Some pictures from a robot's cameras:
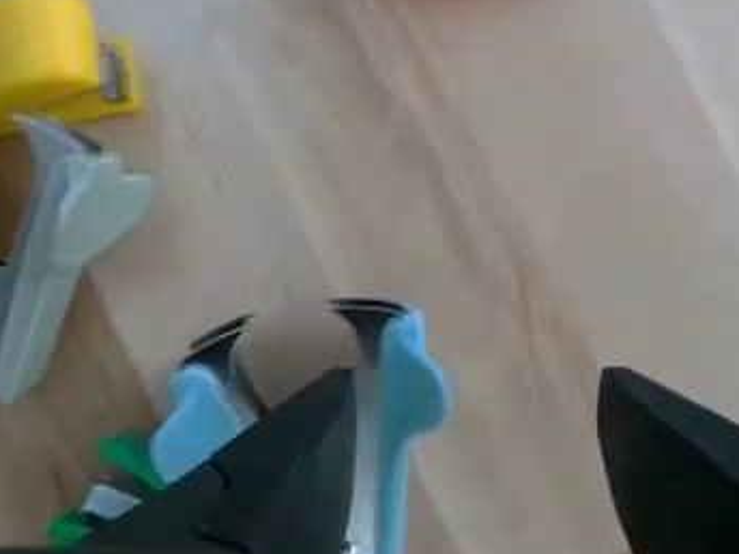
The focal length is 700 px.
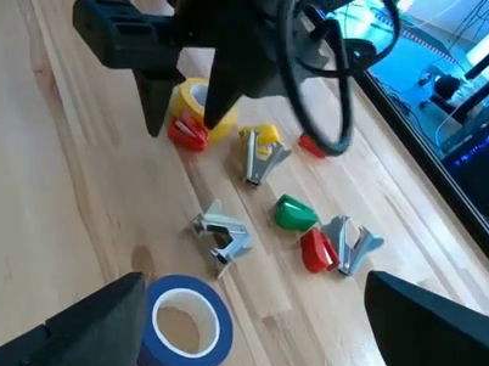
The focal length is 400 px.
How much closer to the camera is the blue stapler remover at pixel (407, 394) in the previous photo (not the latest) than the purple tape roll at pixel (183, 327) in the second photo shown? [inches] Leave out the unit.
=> 4.9
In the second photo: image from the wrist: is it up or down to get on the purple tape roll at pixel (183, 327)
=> down
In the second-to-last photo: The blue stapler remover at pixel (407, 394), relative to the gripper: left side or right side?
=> left
